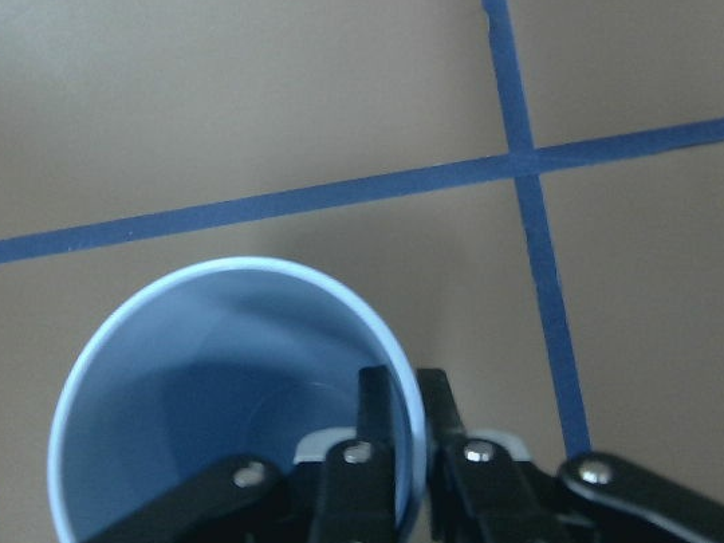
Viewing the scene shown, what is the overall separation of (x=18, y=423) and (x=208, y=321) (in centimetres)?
12.8

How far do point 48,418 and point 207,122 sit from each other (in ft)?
0.448

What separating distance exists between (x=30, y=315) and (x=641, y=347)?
0.244m

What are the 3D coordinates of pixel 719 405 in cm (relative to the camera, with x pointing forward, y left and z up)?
(23.9, -13.5, -5.1)

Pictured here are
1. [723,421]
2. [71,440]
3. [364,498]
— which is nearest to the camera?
[364,498]

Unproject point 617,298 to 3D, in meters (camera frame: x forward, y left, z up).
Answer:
(0.243, -0.099, -0.010)

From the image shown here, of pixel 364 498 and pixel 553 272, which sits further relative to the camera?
pixel 553 272

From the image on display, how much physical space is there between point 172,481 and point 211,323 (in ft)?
0.165

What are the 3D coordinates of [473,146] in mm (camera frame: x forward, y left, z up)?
(249, -44, 50)

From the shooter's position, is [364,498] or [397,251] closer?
[364,498]

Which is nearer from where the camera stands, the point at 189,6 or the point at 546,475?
the point at 546,475

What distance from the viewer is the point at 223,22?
0.845 feet

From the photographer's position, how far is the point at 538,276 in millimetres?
245

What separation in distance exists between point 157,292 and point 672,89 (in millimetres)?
208

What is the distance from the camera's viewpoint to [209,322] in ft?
0.605

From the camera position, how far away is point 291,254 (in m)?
0.252

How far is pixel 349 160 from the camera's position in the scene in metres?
0.252

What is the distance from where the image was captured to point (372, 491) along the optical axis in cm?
10.4

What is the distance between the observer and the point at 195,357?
192 millimetres

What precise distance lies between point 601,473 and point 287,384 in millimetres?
145

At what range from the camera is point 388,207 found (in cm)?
25.0

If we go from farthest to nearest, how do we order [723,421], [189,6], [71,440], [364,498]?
[189,6] > [723,421] > [71,440] > [364,498]

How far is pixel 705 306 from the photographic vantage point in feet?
0.790
